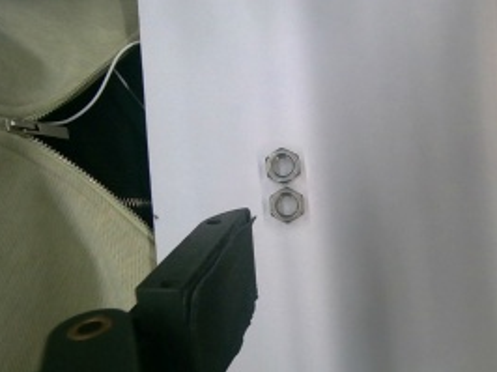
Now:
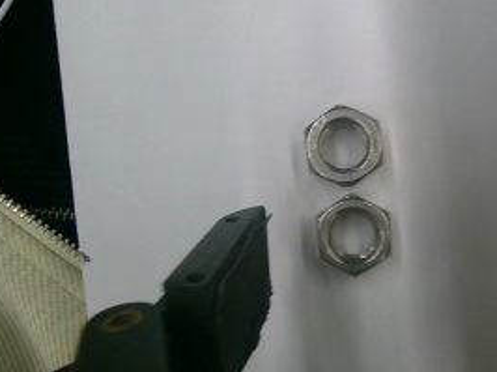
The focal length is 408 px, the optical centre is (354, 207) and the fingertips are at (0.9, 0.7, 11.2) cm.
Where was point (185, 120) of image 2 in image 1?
[209, 151]
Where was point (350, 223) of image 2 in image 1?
[284, 198]
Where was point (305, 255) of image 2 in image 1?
[265, 215]
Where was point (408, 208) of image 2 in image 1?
[312, 193]
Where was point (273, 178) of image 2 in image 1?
[249, 179]
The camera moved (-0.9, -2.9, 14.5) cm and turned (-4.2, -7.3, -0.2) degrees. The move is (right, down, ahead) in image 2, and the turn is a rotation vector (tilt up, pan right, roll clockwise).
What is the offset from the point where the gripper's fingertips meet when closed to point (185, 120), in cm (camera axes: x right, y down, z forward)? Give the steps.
Match in image 1: (209, 151)
Lens distortion: small
Corrected for the turn = (209, 151) rotated by (4.2, 7.3, 0.2) degrees = (264, 122)
Shift in x = 264 - 185 = 79 px
Pixels from centre = 264 - 354 = -90 px
Depth = (focal length * move right - pixels from centre * move ahead) / shift = (408 * (-0.9) - (-90) * 14.5) / 79 = (-367.2 - (-1305)) / 79 = 937.8 / 79 = 11.9 cm
Right of the camera = (x - centre x) * depth / focal length = (185 - 354) * 11.9 / 408 = -4.9 cm
Down from the camera = (y - centre y) * depth / focal length = (120 - 207) * 11.9 / 408 = -2.5 cm
From the fingertips = (right, down, depth) - fingertips = (-4.9, -2.5, 11.9) - (0.9, 0.7, 11.2) = (-5.8, -3.2, 0.7) cm
If I closed now, would that point be between the fingertips? no
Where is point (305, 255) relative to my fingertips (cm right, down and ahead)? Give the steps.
Match in image 1: (265, 215)
Lens distortion: small
Corrected for the turn = (265, 215) rotated by (4.2, 7.3, 0.2) degrees = (318, 185)
Shift in y = 185 - 255 = -70 px
Pixels from centre = 185 - 207 = -22 px
Depth = (focal length * move down - pixels from centre * move ahead) / shift = (408 * (-2.9) - (-22) * 14.5) / (-70) = (-1183.2 - (-319)) / (-70) = -864.2 / (-70) = 12.3 cm
Right of the camera = (x - centre x) * depth / focal length = (305 - 354) * 12.3 / 408 = -1.5 cm
Down from the camera = (y - centre y) * depth / focal length = (255 - 207) * 12.3 / 408 = 1.4 cm
From the fingertips = (right, down, depth) - fingertips = (-1.5, 1.4, 12.3) - (0.9, 0.7, 11.2) = (-2.4, 0.7, 1.1) cm
If I closed now, would that point be between the fingertips? maybe
